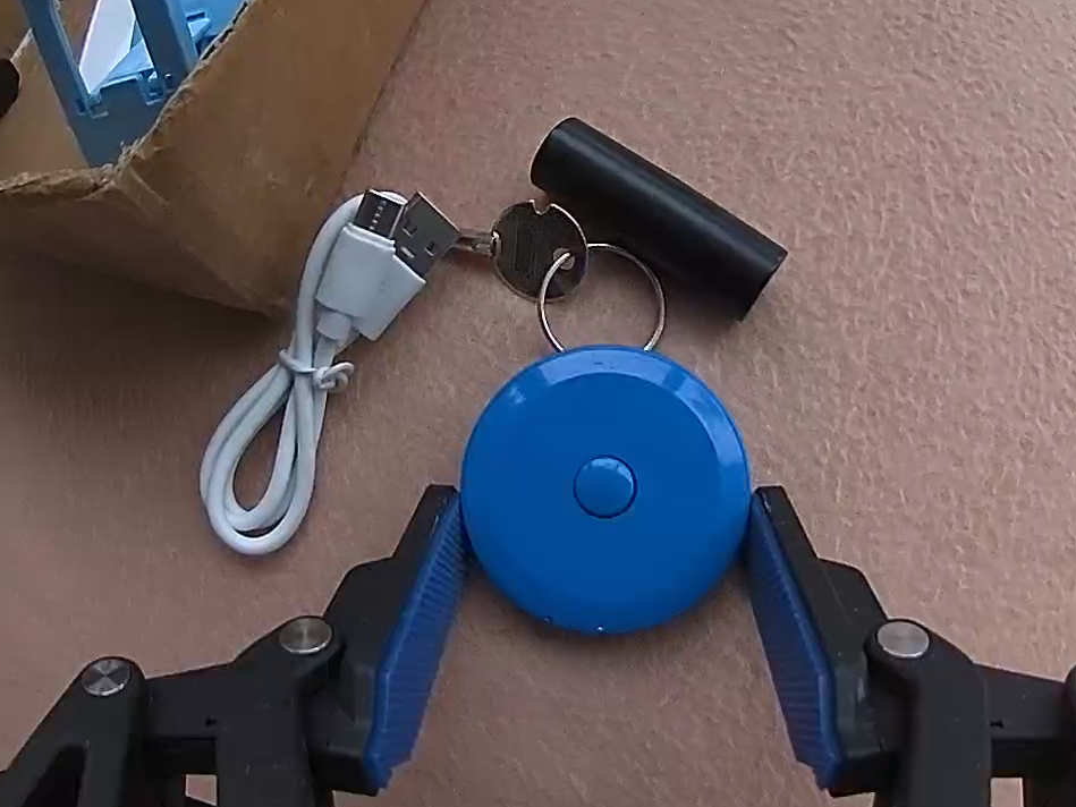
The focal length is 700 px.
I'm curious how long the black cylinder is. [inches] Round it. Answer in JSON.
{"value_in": 2}
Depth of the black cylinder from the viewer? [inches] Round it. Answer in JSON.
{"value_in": 5}
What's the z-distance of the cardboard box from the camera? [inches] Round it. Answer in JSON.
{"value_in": 4}
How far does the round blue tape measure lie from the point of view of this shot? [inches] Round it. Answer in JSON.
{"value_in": 4}
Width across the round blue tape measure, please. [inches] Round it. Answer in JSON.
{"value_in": 2}
